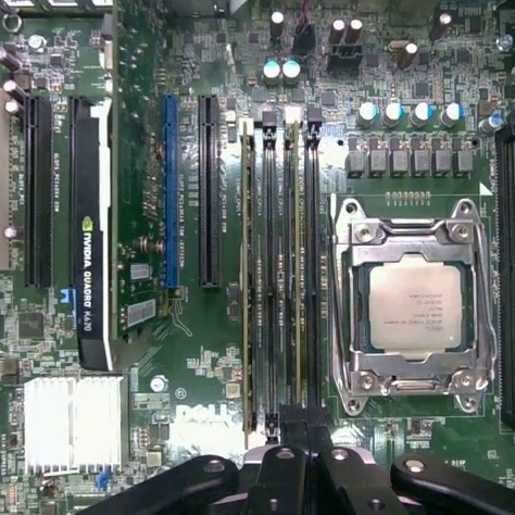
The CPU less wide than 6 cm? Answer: yes
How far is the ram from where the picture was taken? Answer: approx. 20.6 cm
